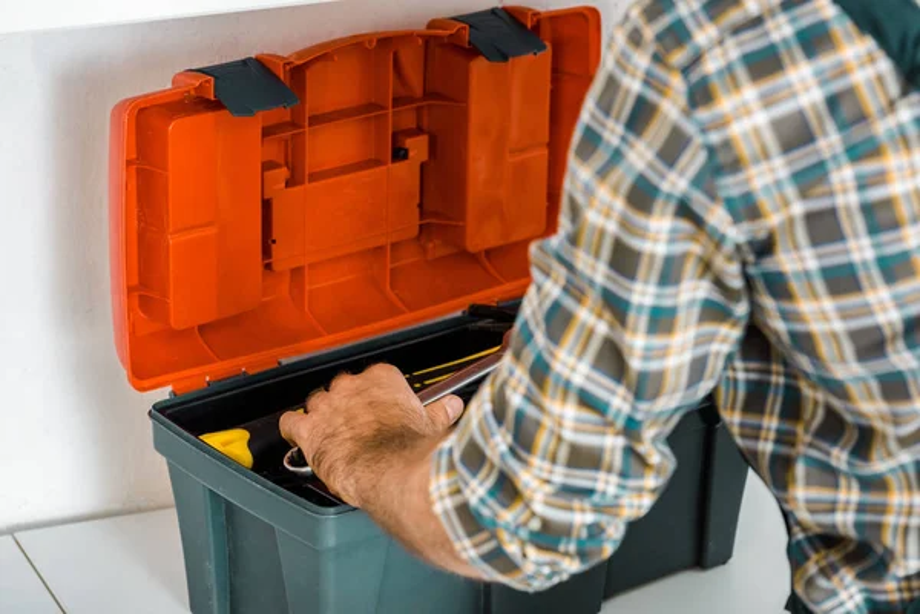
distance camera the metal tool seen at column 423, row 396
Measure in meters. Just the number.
2.042

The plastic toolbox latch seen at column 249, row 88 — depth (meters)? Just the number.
1.948

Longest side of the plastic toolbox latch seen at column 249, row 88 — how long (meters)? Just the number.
0.100

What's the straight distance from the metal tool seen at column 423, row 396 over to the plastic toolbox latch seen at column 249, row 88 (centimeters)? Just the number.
33.3

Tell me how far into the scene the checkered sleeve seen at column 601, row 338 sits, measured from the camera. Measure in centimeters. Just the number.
136.6

